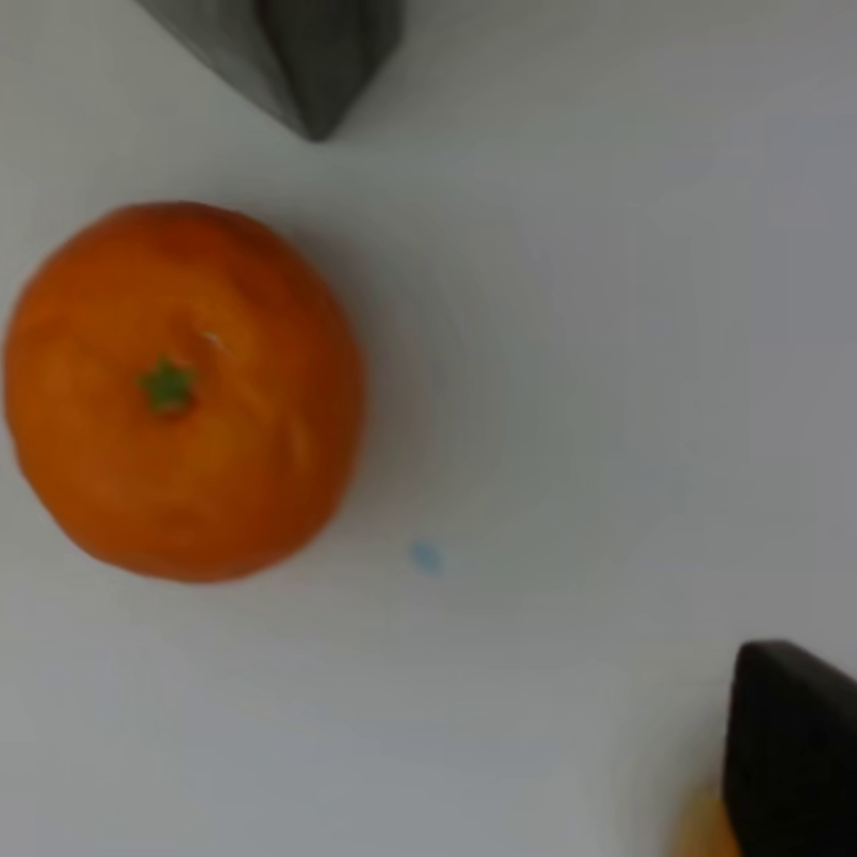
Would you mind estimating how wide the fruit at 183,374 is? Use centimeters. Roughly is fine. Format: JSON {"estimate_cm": 7}
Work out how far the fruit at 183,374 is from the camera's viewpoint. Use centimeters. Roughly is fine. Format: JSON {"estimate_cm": 19}
